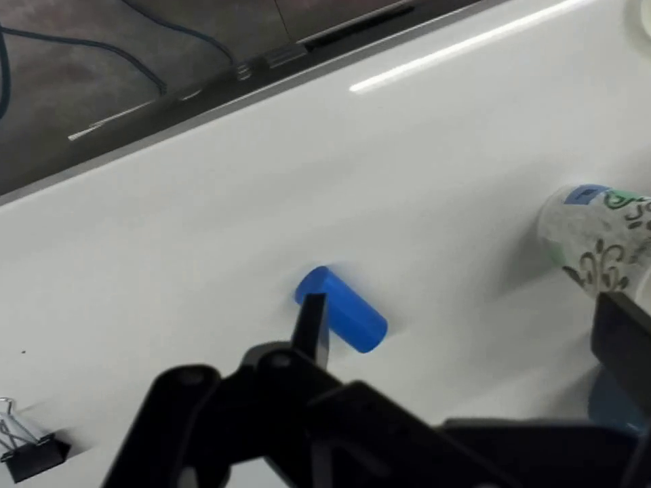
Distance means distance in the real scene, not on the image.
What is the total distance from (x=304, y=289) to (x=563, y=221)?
0.17 meters

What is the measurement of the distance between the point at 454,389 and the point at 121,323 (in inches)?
9.99

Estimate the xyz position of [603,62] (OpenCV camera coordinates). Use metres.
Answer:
(0.177, -0.116, 0.305)

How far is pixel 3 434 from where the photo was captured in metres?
0.35

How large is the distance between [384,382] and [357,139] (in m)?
0.19

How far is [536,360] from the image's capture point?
0.40 metres

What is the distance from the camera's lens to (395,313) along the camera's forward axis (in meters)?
0.36

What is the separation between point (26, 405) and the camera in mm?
342

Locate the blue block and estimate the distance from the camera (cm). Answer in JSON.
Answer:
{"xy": [354, 313], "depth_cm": 30.9}

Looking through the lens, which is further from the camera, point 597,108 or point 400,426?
point 597,108

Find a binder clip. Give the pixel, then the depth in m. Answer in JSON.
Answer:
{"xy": [34, 455], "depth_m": 0.342}

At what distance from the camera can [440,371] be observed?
1.271 ft

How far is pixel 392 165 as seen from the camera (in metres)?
0.31

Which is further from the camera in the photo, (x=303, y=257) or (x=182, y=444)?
(x=303, y=257)

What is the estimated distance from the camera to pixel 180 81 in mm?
1054

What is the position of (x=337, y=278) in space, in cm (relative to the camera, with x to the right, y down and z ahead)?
(0.8, 2.2, 31.0)

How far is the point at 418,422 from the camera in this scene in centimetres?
8.7

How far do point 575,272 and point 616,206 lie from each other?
47 millimetres

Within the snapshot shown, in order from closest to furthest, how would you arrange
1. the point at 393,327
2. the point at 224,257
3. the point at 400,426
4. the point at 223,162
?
the point at 400,426 → the point at 223,162 → the point at 224,257 → the point at 393,327
